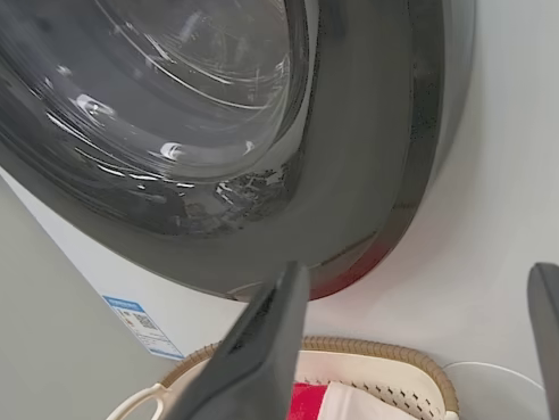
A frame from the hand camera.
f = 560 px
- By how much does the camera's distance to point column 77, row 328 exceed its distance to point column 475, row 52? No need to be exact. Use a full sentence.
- The range offset of point column 77, row 328 beyond point column 475, row 52 is 27 inches.
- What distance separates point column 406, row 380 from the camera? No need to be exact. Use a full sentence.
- The camera is separated from point column 406, row 380 by 19 inches.
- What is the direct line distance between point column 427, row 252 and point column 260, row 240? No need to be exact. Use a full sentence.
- The real-world distance between point column 427, row 252 and point column 260, row 240 is approximately 5 inches.
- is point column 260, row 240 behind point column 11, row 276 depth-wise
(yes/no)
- No
